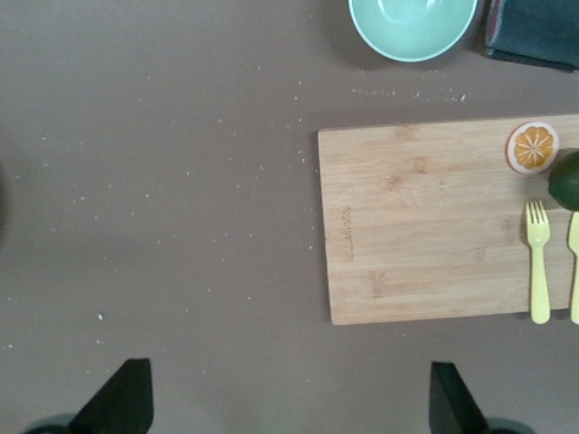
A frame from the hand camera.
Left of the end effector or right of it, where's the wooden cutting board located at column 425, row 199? right
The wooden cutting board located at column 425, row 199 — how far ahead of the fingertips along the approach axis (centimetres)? 37.1
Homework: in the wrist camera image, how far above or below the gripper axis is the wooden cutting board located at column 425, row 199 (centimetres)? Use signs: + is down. -1.8
